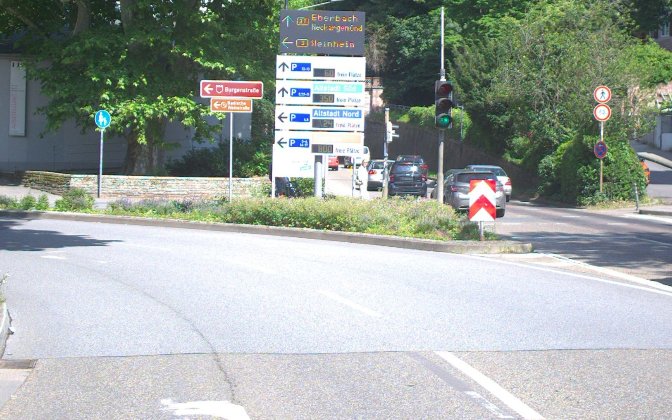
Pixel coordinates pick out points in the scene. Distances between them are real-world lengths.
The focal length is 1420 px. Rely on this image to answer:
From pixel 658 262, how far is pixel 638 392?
570 inches

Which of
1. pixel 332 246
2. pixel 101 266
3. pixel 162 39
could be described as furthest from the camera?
pixel 162 39

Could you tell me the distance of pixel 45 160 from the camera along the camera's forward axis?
196 ft

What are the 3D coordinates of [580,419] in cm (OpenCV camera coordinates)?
(146, 125, 851)

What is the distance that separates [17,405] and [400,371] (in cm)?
287

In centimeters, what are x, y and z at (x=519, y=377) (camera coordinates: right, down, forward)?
(133, 120, 1026)

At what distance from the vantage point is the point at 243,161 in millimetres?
55400

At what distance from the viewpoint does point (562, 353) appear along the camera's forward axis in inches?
454

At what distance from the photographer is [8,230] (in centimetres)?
3141

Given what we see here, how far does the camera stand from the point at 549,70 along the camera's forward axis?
56.9 m

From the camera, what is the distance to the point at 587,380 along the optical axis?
1003cm

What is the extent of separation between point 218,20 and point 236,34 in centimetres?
81

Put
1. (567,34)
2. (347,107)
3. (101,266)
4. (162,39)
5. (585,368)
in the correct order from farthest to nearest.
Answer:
(567,34), (162,39), (347,107), (101,266), (585,368)

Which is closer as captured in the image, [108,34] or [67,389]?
[67,389]

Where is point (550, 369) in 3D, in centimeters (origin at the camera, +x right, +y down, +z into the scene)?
(159, 118, 1054)

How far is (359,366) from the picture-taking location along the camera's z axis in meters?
10.8

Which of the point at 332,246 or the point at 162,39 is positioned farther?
the point at 162,39

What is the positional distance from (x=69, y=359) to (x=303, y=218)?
786 inches

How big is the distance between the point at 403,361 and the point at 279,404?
243 centimetres

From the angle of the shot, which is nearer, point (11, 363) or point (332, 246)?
point (11, 363)

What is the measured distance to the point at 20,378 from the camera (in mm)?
10115

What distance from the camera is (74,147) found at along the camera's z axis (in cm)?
5981

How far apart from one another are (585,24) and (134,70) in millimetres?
18495
